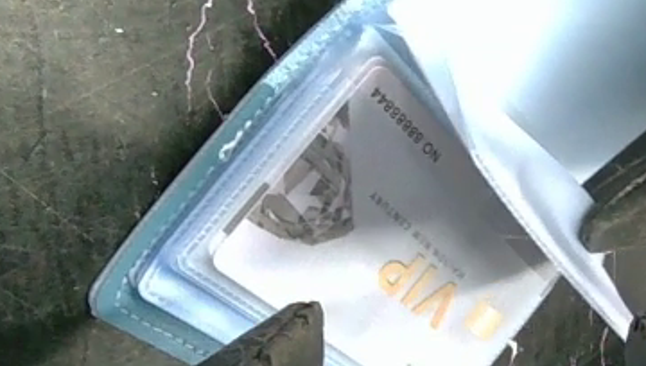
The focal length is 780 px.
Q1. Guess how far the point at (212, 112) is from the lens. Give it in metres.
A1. It's roughly 0.174 metres from the lens.

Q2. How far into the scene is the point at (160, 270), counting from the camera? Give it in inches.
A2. It's about 6.5 inches away.

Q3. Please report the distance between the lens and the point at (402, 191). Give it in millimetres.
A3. The depth is 181 millimetres.

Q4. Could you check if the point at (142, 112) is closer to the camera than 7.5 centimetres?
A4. no

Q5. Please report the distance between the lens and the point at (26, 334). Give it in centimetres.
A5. Around 15.8 centimetres.

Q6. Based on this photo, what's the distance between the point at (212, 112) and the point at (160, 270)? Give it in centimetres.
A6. Close to 3.5 centimetres.

